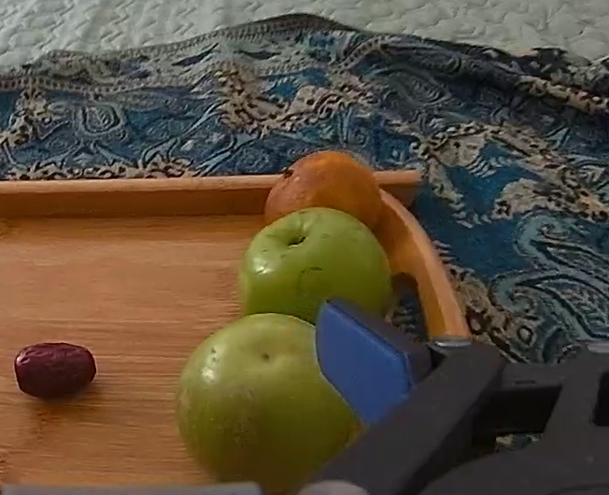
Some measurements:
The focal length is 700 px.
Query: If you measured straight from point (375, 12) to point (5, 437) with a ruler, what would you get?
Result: 50.5 cm
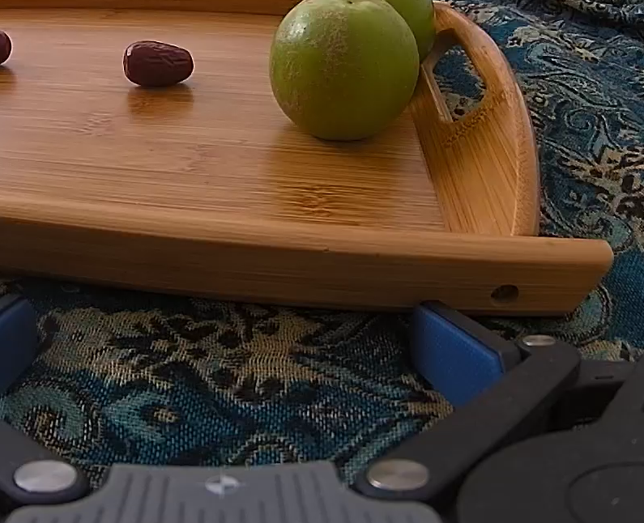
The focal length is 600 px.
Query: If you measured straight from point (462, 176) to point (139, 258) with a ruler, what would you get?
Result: 11.2 cm
